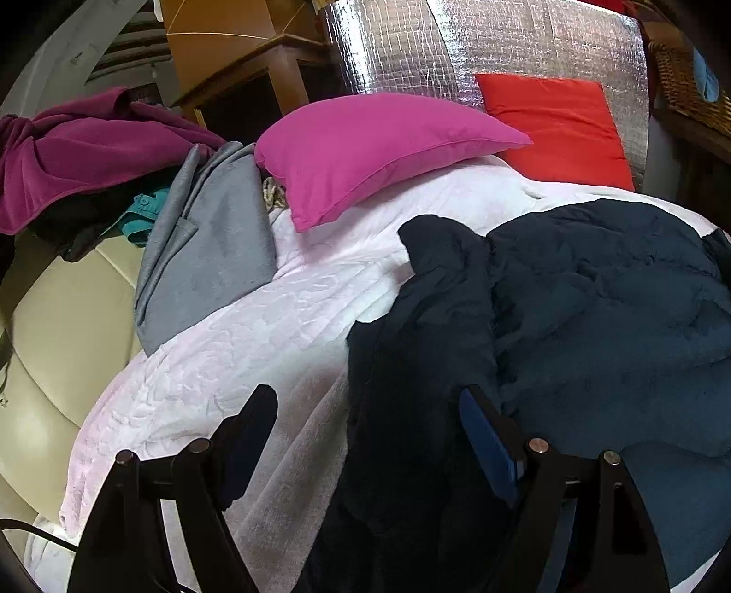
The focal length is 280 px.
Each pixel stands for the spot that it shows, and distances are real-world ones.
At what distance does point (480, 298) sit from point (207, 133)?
2.444ft

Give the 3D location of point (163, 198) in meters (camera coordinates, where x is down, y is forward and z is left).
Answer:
(-0.182, 0.391, 0.359)

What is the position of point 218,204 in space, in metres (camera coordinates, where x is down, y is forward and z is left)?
(-0.159, 0.415, 0.247)

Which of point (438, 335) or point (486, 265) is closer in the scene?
point (438, 335)

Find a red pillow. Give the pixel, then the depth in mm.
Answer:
(560, 127), 472 mm

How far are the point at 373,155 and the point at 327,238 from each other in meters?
0.156

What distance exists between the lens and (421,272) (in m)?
0.185

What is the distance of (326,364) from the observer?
22.5cm

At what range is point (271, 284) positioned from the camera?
388 mm

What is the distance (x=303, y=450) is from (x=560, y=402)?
0.522ft

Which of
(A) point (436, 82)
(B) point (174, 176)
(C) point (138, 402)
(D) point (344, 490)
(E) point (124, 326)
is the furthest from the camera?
(A) point (436, 82)

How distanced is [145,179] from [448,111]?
20.36 inches

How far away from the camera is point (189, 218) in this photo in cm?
40.9

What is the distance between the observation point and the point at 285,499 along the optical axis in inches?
5.66

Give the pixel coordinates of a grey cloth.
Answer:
(205,247)

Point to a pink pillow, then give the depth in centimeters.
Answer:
[367, 150], 30.4 centimeters

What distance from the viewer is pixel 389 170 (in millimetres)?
321

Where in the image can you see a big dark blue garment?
[574, 329]

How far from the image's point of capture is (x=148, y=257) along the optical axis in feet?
1.180

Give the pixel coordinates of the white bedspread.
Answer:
[256,348]

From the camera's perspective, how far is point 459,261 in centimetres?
18.8

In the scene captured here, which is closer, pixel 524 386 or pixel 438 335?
pixel 524 386
